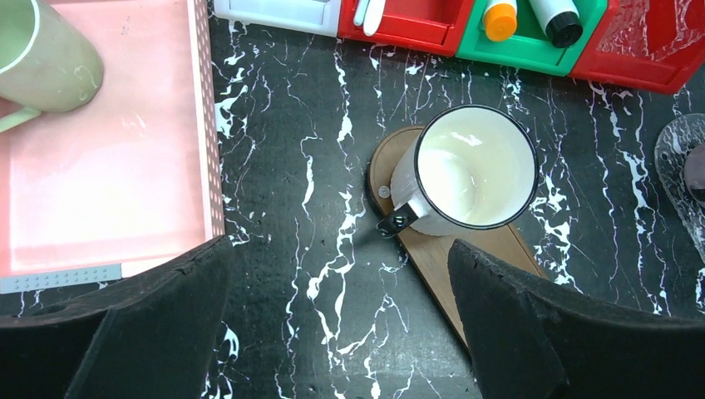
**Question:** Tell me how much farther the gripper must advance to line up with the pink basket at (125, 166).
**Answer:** 0.164 m

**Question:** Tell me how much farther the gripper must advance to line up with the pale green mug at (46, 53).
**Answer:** 0.185 m

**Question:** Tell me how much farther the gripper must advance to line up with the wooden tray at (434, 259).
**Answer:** 0.088 m

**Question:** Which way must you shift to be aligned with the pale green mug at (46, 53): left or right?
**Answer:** Left

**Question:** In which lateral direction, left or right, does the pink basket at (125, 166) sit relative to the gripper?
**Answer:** Left

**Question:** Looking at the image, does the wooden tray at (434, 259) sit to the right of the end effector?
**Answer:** Yes

